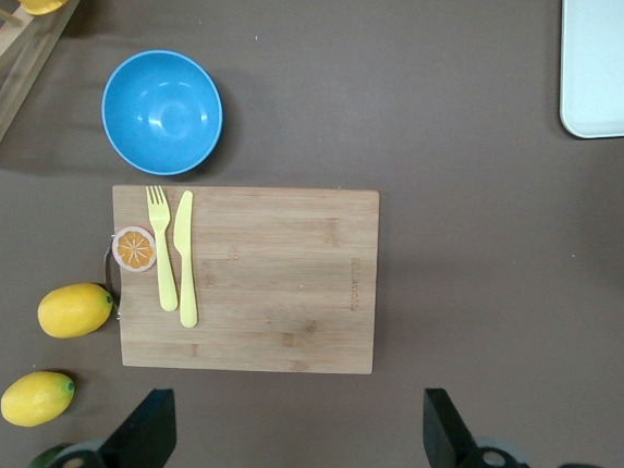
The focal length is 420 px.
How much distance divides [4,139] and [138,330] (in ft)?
0.96

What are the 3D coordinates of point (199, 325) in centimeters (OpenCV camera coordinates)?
(-14.4, 11.9, 54.7)

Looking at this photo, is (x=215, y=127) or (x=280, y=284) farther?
(x=280, y=284)

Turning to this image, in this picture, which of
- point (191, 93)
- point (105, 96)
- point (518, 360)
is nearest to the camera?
point (105, 96)

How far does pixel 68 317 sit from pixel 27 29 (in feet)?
1.07

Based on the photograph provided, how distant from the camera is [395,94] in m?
0.51

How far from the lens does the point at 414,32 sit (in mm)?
494

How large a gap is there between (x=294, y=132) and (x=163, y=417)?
0.42 meters

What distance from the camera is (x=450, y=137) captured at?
0.51 meters

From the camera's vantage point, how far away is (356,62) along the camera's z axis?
503 millimetres

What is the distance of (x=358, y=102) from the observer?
0.51 meters

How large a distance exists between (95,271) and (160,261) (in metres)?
0.10

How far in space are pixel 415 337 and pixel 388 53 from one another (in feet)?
1.17

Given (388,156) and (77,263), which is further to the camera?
(77,263)

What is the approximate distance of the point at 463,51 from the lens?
1.621 ft

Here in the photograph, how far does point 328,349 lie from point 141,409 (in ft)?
1.39

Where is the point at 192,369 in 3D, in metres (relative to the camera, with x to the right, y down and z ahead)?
(-0.160, 0.182, 0.568)

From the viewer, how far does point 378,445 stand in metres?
0.57

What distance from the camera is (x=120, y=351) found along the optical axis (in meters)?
0.57

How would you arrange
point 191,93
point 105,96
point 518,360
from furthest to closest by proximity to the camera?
point 518,360, point 191,93, point 105,96

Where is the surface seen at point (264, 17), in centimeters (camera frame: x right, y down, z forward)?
(-5.7, -25.6, 50.2)

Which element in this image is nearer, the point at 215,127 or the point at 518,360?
the point at 215,127

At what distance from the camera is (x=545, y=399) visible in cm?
54.7
